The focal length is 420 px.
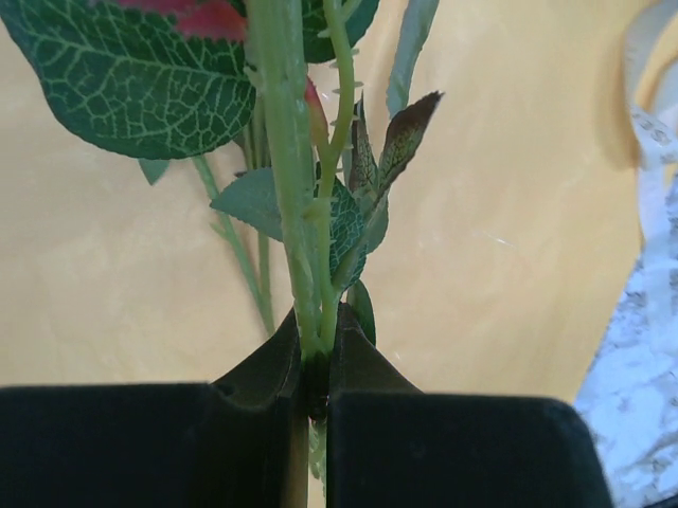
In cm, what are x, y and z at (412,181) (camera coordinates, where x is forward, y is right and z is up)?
(26.7, 4.5, 5.0)

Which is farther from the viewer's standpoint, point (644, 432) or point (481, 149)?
point (644, 432)

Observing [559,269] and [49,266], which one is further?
[559,269]

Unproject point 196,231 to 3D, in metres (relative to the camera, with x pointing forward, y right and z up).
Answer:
(0.246, -0.086, 0.017)

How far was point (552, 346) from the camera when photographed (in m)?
0.336

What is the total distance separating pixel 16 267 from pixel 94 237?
0.045 meters

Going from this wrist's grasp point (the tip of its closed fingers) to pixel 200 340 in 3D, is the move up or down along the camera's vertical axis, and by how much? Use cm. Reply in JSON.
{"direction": "down", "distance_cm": 3.3}

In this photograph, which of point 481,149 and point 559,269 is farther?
point 559,269

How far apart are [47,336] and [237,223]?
131 millimetres

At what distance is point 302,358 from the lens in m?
0.098

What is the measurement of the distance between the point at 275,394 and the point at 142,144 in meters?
0.068

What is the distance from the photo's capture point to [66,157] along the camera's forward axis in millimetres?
220

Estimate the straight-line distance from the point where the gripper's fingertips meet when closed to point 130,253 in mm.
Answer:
150

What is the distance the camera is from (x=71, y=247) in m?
0.233

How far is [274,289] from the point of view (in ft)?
0.877

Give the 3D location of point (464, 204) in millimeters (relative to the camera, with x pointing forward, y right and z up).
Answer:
(280, 83, 37)

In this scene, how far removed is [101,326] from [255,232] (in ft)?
0.358

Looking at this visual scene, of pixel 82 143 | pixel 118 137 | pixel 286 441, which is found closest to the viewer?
pixel 286 441

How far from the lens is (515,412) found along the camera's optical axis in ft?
0.107

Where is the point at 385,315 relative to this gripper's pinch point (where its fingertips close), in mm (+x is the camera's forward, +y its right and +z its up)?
(142, 37, -21)

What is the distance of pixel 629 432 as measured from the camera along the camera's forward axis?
39.1 cm

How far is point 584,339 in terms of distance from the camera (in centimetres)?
34.3

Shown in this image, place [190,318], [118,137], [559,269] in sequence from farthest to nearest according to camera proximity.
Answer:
[559,269]
[190,318]
[118,137]

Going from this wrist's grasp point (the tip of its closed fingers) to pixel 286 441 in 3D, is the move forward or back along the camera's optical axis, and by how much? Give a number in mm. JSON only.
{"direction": "back", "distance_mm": 77}

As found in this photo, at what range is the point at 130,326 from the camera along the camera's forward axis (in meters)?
0.253

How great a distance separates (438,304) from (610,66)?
7.86 inches

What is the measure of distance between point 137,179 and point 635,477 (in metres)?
0.519
